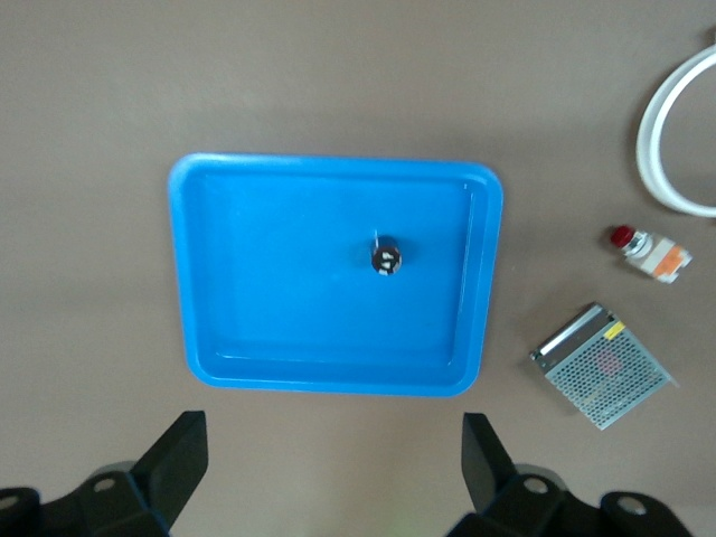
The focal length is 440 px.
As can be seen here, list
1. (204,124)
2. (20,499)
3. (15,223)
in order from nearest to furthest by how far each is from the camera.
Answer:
(20,499) → (204,124) → (15,223)

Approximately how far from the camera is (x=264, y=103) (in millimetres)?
426

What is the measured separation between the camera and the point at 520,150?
17.33 inches

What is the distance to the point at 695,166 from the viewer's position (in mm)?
445

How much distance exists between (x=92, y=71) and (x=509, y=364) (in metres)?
0.543

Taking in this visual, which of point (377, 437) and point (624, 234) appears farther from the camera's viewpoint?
point (377, 437)

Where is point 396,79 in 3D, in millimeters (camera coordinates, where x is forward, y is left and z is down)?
(419, -34, -188)

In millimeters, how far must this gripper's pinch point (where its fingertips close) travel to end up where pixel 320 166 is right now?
307

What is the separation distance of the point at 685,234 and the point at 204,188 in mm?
516

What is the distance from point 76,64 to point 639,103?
55.2cm

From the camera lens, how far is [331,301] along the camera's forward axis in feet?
1.608

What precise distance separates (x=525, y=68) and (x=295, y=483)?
0.557 m

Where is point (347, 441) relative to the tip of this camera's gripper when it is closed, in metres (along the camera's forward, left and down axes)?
(0.385, 0.008, 0.151)

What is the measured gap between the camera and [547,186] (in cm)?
45.1

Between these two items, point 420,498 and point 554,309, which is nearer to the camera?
point 554,309

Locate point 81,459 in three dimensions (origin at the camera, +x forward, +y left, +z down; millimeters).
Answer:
(560, 365, 242)

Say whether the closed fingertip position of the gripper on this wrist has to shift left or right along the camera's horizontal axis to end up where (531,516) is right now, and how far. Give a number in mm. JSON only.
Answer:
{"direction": "right", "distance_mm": 47}

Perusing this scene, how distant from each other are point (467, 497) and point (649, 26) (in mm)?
575

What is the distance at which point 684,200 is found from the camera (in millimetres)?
432

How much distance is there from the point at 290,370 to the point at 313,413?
70 mm

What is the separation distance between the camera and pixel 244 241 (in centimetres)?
46.8

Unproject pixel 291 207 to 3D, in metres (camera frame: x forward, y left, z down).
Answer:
(0.457, 0.074, -0.069)

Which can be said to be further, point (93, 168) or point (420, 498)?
point (420, 498)

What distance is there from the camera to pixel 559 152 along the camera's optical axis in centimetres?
44.1

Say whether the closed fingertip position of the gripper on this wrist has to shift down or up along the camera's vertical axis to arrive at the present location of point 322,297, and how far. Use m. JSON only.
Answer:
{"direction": "up", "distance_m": 0.036}

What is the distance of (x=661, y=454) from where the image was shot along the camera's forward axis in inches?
21.87

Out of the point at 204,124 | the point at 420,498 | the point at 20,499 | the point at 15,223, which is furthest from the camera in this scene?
the point at 420,498
